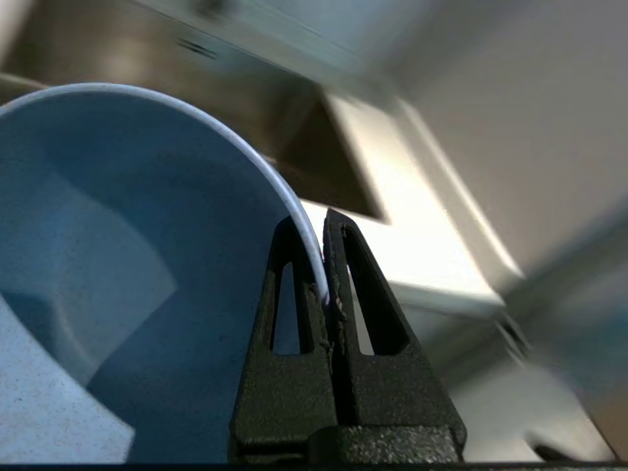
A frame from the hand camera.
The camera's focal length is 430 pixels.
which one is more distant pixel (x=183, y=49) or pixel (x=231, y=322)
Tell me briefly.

Of pixel (x=183, y=49) and pixel (x=231, y=322), the more remote from the camera is pixel (x=183, y=49).

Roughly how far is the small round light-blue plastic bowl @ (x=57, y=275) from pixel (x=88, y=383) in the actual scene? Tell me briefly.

The small round light-blue plastic bowl @ (x=57, y=275) and pixel (x=88, y=383) are 4.5 cm apart.

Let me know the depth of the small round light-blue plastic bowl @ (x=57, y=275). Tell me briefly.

The distance from the camera to the small round light-blue plastic bowl @ (x=57, y=275) is 16.2 cm.

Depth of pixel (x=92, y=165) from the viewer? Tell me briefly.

Pixel (x=92, y=165) has a depth from the camera of 15.2 cm.

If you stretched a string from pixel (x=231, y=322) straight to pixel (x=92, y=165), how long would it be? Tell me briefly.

Pixel (x=231, y=322) and pixel (x=92, y=165) are 8.1 cm apart.

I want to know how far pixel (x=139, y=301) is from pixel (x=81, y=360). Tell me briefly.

The actual distance between pixel (x=139, y=301) and pixel (x=81, y=360) is close to 3.2 cm.

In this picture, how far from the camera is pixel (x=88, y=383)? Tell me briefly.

The estimated depth of pixel (x=88, y=383) from the camera is 15.9 cm.

